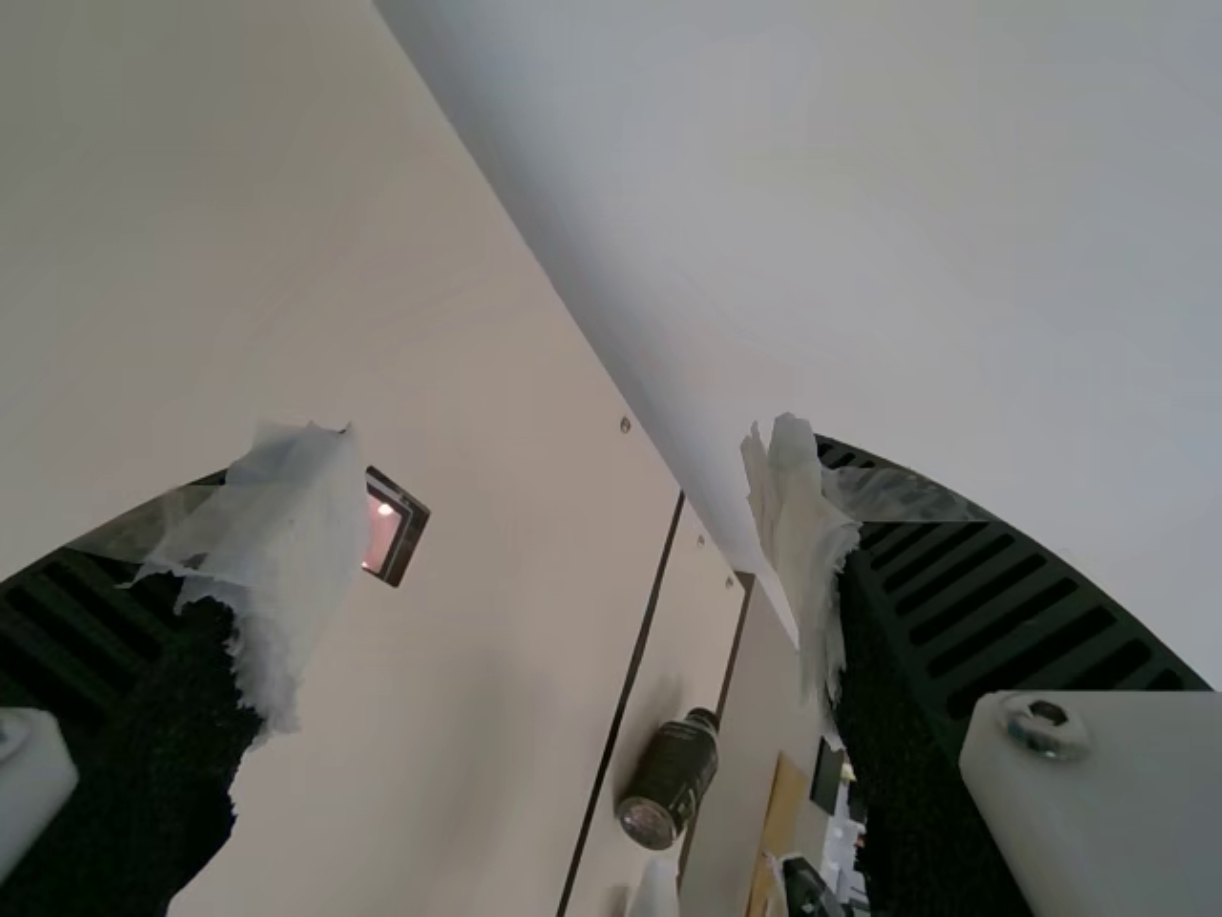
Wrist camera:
Query: Estimate the bottle at 667,780's real width, not how big it looks in the image. Give it in centimetres.
Result: roughly 7.9 cm
Query: How far back from the lens is the bottle at 667,780 (centimetres)?
Result: About 74.8 cm from the camera.
